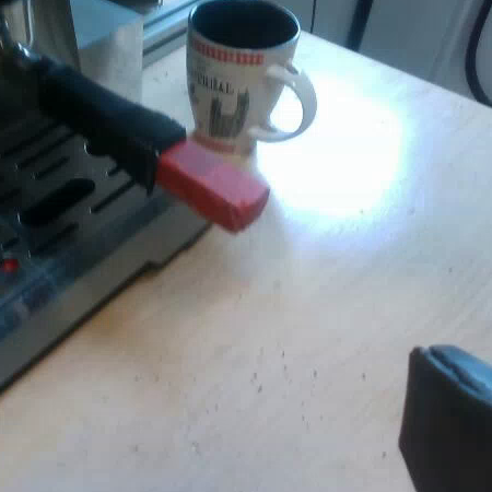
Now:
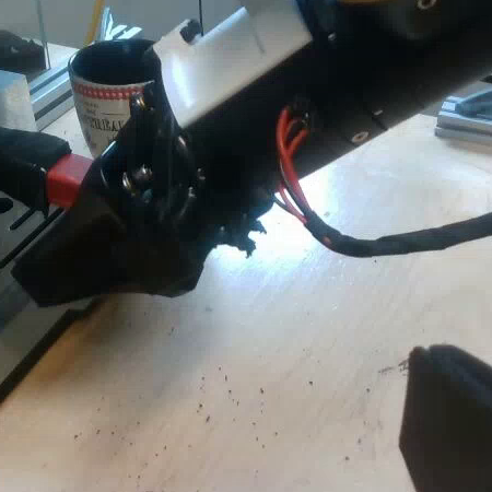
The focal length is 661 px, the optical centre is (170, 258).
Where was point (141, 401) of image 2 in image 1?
[201, 360]
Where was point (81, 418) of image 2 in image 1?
[144, 363]
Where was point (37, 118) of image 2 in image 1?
[144, 56]
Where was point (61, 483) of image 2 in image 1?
[119, 420]
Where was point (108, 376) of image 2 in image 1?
[174, 329]
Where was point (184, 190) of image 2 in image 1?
moved
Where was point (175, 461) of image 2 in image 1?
[223, 422]
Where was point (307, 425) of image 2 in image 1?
[353, 415]
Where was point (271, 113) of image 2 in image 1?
moved
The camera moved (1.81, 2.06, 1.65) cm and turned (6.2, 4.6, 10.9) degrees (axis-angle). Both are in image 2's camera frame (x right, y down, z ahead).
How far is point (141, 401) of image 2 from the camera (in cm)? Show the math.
Match in image 1: (201, 360)
Lens distortion: small
Corrected for the turn = (201, 360) rotated by (-6.2, -4.6, -10.9) degrees = (174, 431)
Parallax in x = 174 - 141 = 33 px
Pixels from centre = 174 - 170 = 4 px
Depth = (focal length × move right - pixels from centre × move ahead) / parallax = (661 × 1.81 - 4 × 1.65) / 33 = (1196.41 - 6.6) / 33 = 1189.81 / 33 = 36.1 cm
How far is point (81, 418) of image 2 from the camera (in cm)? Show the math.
Match in image 1: (144, 363)
Lens distortion: small
Corrected for the turn = (144, 363) rotated by (-6.2, -4.6, -10.9) degrees = (117, 447)
Parallax in x = 117 - 81 = 36 px
Pixels from centre = 117 - 170 = -53 px
Depth = (focal length × move right - pixels from centre × move ahead) / parallax = (661 × 1.81 - (-53) × 1.65) / 36 = (1196.41 - (-87.45)) / 36 = 1283.86 / 36 = 35.7 cm
